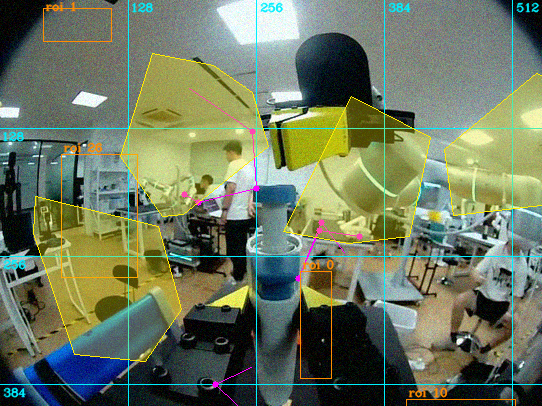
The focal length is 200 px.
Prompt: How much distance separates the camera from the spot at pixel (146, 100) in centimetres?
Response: approximately 255 centimeters

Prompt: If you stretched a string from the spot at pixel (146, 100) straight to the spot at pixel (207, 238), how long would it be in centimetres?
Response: approximately 261 centimeters

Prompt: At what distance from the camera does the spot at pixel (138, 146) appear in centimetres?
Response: approximately 414 centimeters

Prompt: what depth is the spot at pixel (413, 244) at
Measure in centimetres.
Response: approximately 377 centimeters

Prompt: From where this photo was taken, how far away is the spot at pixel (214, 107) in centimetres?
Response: approximately 328 centimeters

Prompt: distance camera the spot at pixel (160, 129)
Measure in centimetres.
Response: approximately 414 centimeters

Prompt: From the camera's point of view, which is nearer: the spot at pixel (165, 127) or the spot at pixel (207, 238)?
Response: the spot at pixel (207, 238)

